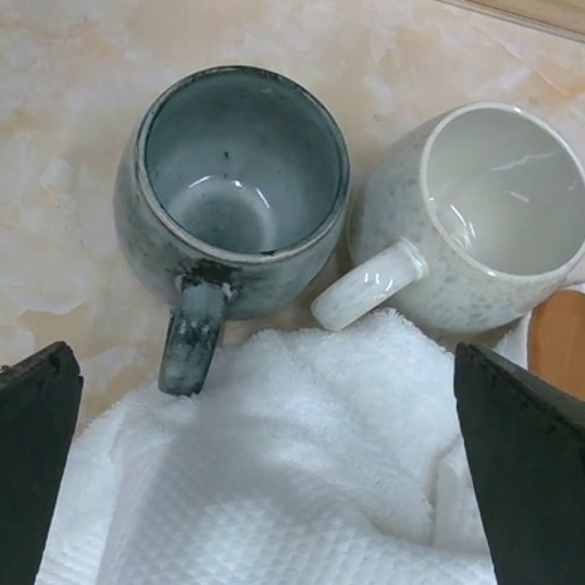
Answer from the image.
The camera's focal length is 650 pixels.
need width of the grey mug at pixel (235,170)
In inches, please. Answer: around 3.8 in
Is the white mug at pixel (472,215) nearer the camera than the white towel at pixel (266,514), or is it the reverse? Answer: the white towel
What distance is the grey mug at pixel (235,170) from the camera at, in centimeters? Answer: around 31.5 cm
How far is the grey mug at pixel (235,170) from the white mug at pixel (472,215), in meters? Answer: around 0.121 m
